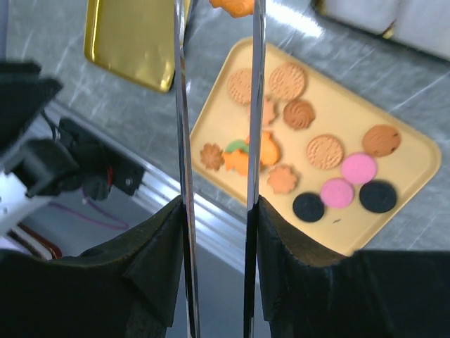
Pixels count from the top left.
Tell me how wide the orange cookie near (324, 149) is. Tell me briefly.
Looks like 4.8 cm.
